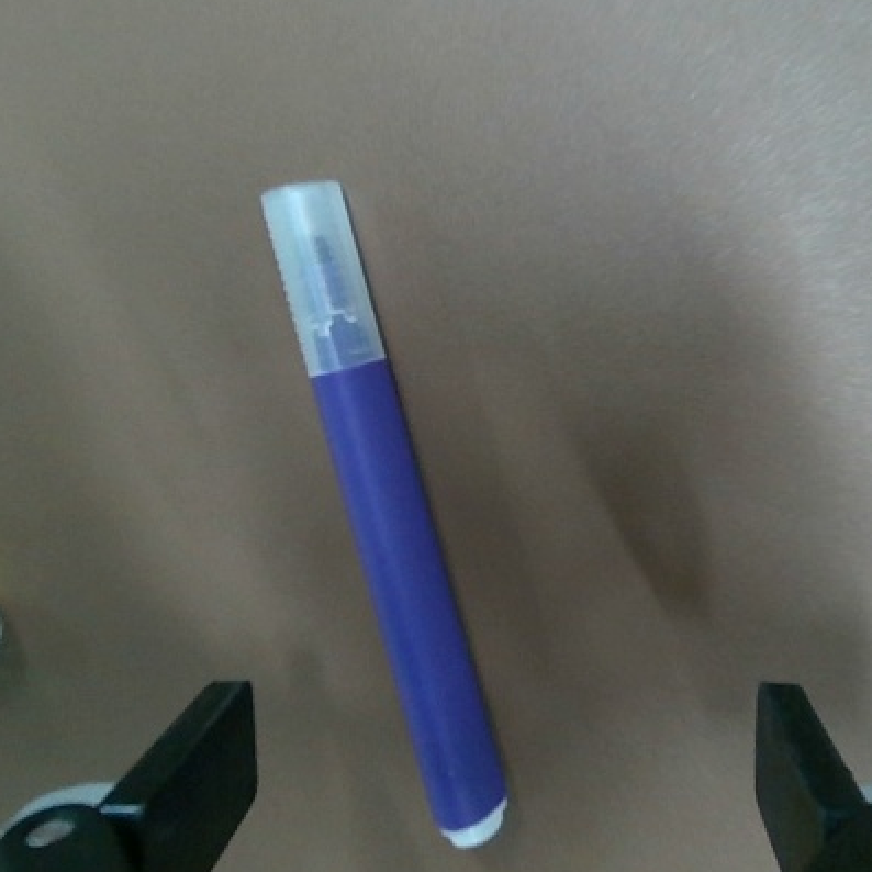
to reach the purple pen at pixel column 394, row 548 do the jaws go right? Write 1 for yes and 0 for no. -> 0
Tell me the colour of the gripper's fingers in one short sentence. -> The gripper's fingers are black.
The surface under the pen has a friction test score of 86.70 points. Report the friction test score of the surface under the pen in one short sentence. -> The surface's friction test score is 86.70 points.
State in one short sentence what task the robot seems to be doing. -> The gripper seems to be moving in to pick up a marker.
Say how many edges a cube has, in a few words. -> Twelve edges.
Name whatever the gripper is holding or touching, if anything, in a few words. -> Nothing, it is open and empty.
